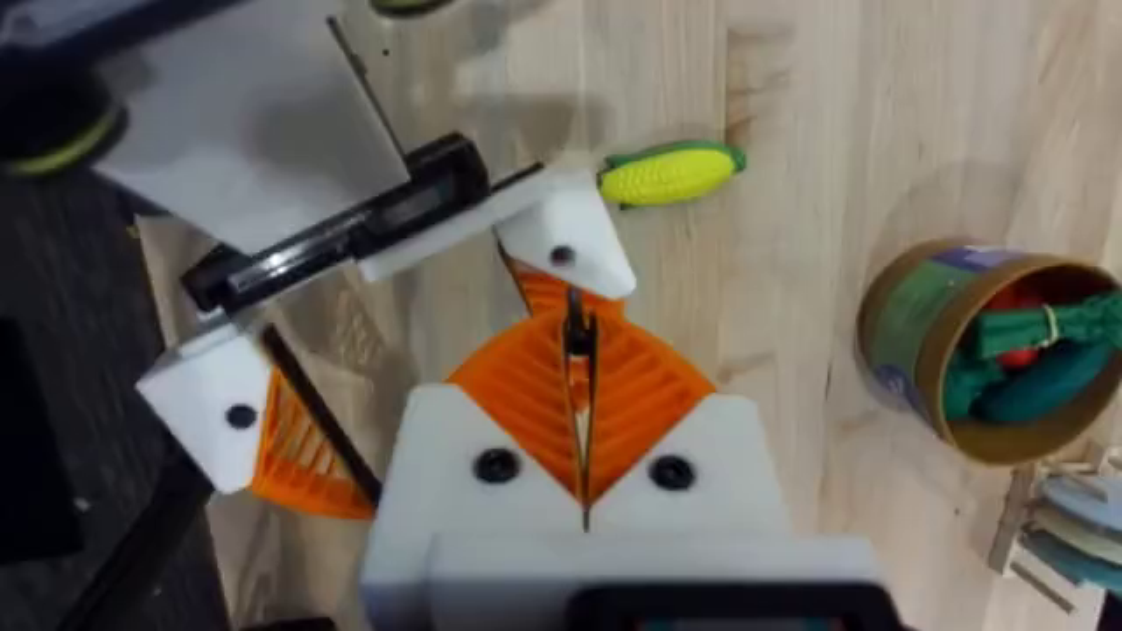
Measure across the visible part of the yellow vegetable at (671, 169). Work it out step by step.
Physical size ≈ 3.6 cm
Opposite edges: (666, 145), (679, 203)
Apparent size = sqrt((679 - 666)^2 + (203 - 145)^2) = 59 px
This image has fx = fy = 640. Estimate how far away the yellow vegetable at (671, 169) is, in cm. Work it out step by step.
Depth = focal length * physical size / apparent size = 640 * 3.6 / 59 = 39.1 cm
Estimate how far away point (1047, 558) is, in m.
0.52
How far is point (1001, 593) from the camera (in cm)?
59.5
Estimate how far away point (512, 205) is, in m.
0.22
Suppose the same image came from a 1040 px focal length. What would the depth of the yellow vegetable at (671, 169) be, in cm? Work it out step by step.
Depth = focal length * physical size / apparent size = 1040 * 3.6 / 59 = 63.5 cm
